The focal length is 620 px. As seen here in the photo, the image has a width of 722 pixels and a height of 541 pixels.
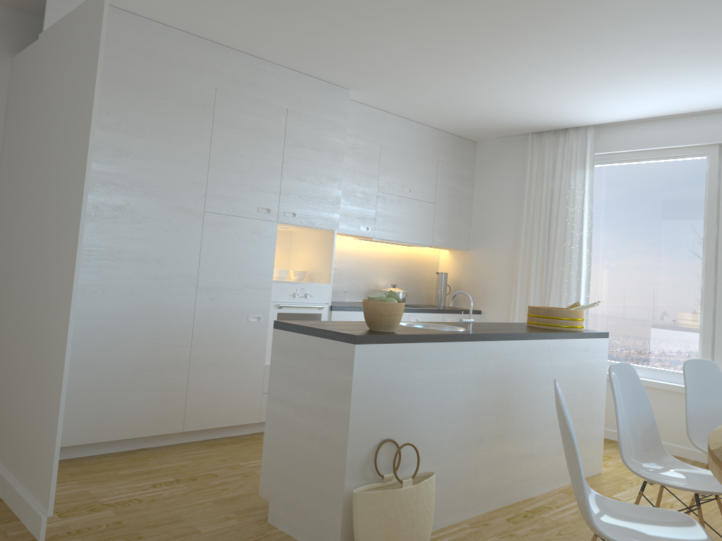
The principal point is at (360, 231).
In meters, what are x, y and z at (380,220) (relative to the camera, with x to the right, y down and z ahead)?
(0.17, -0.10, 5.61)

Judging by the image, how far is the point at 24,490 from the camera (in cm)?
285

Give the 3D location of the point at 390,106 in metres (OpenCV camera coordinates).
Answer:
(0.26, -1.10, 5.46)

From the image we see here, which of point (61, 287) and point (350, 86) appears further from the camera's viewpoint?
point (350, 86)

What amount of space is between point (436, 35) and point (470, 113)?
177cm

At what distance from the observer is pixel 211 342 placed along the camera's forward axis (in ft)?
13.8

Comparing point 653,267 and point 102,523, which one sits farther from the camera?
point 653,267

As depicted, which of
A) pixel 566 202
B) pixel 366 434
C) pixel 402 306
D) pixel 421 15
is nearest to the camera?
pixel 366 434

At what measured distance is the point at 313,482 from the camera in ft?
9.08

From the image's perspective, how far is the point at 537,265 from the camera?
229 inches

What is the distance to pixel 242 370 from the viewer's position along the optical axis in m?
4.38

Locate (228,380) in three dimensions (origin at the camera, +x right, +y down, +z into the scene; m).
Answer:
(-0.91, 1.03, 4.30)

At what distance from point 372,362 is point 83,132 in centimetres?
164

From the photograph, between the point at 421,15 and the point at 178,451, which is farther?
the point at 178,451

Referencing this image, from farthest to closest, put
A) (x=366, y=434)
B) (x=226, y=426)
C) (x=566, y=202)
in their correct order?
(x=566, y=202), (x=226, y=426), (x=366, y=434)

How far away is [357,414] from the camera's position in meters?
2.67

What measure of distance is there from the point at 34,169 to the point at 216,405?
1936mm

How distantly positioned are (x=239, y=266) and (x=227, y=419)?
3.46ft

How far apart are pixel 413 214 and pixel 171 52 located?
2745 millimetres

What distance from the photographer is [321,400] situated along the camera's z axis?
2.78 m

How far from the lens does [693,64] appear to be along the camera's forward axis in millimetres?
3956

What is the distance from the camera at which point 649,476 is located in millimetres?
2600

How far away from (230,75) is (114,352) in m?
1.98
